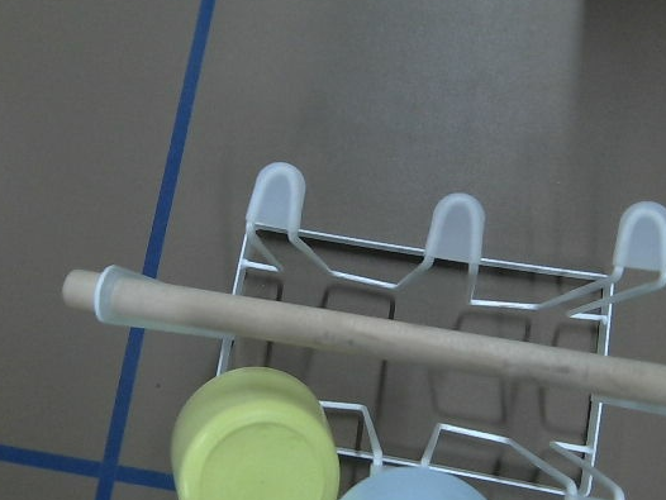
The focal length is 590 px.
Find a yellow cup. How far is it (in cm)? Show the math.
Pixel: (253, 450)
Edges: (176, 484), (334, 445)
Apparent span = sqrt((334 - 176)**2 + (484 - 445)**2) = 163 px
Actual span ~ 5.7 cm
Distance from the camera = focal length * actual span / apparent span = 590 * 5.7 / 163 = 20.6 cm
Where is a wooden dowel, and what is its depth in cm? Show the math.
Pixel: (638, 382)
Edges: (434, 366), (440, 329)
Apparent span = sqrt((440 - 434)**2 + (366 - 329)**2) = 37 px
Actual span ~ 1.2 cm
Distance from the camera = focal length * actual span / apparent span = 590 * 1.2 / 37 = 19.1 cm
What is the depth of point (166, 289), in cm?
20.2
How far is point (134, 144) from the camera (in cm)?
39.2
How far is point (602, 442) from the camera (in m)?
0.35
